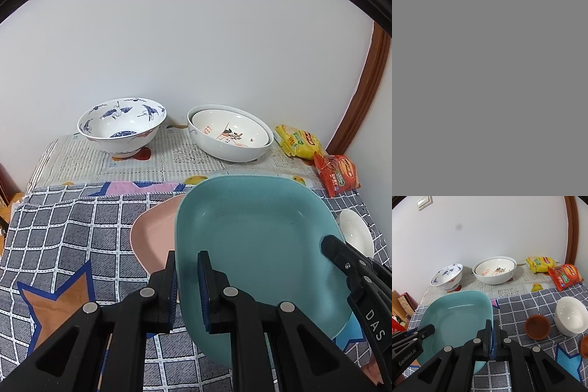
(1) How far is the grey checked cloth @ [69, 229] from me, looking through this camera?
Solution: It's 7.5 inches away.
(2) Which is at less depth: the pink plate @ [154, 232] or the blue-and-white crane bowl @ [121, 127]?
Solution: The pink plate is nearer the lens.
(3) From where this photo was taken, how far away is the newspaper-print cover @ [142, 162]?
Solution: Its depth is about 12.1 inches.
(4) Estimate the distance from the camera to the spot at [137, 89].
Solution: That's 12.9 inches.
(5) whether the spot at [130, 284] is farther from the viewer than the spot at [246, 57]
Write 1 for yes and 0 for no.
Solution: 0
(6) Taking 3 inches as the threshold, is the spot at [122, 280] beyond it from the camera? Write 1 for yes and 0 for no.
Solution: 1
